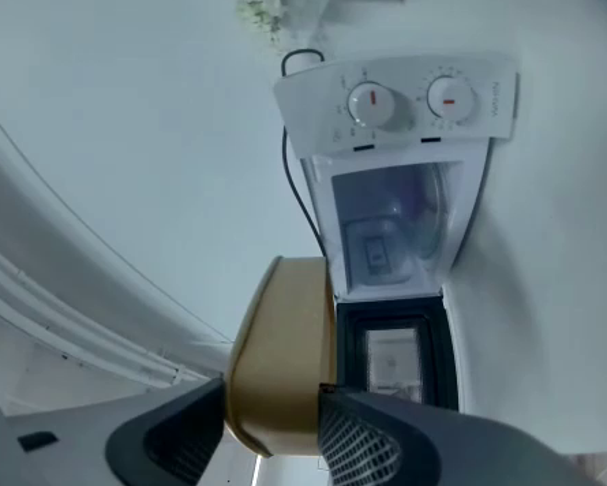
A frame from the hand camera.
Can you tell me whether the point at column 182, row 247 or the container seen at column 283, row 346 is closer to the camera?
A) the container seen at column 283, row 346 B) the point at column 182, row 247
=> A) the container seen at column 283, row 346
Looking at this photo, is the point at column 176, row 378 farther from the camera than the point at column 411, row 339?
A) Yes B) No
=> A) Yes
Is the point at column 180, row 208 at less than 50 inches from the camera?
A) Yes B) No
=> A) Yes
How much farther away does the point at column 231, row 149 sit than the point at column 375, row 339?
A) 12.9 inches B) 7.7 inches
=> B) 7.7 inches
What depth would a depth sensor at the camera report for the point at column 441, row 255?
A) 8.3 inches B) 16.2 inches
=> B) 16.2 inches
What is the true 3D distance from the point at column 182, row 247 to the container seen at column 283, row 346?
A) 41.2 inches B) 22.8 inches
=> A) 41.2 inches
